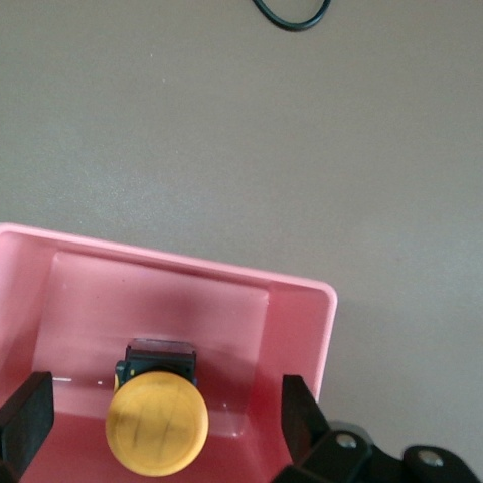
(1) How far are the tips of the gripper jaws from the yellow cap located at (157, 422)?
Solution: 2.1 centimetres
